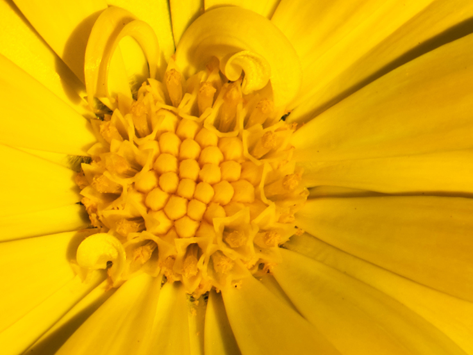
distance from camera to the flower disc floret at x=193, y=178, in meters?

Depth: 0.063 m.

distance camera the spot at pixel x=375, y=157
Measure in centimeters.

Estimated at 6.0 cm.

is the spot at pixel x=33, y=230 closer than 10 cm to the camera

Yes.

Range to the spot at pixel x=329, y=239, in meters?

It's about 0.062 m away.

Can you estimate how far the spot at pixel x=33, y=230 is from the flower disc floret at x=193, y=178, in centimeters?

~1.0 cm

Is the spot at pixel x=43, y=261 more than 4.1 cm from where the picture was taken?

Yes.

